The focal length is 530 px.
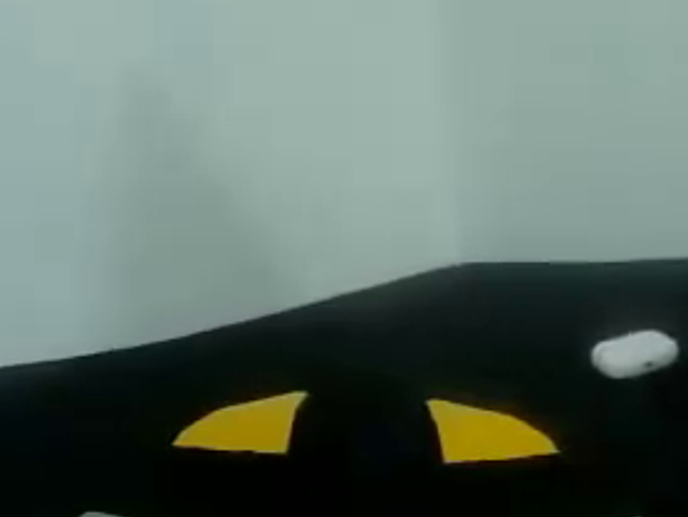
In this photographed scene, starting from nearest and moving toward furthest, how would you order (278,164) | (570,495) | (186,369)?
(570,495), (186,369), (278,164)

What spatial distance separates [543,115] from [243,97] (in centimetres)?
47.6

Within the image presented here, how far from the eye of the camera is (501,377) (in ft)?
1.19

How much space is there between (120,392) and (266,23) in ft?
1.66

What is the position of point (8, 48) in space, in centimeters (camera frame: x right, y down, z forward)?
(-36.2, -20.3, 44.1)

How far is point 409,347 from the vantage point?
0.47 m

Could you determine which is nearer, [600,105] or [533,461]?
[533,461]

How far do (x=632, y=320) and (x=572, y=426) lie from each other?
212mm

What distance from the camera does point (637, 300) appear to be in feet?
1.58

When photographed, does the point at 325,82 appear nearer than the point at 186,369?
No

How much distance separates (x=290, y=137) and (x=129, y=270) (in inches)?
11.08

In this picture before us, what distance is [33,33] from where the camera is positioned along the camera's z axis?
45.8cm

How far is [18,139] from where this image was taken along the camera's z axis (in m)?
0.46

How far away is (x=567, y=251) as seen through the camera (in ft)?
2.60

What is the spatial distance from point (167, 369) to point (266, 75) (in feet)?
1.33

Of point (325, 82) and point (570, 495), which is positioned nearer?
point (570, 495)

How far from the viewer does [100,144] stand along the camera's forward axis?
0.53m

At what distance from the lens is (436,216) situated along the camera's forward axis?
0.88 meters

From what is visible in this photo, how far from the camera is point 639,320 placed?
1.372 feet

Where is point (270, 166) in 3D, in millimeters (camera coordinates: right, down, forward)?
(-96, -118, 672)

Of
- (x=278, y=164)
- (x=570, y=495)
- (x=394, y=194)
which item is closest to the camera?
(x=570, y=495)

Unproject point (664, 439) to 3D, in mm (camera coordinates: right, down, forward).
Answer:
(160, 101, 223)

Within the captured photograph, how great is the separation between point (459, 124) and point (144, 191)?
57.3 cm
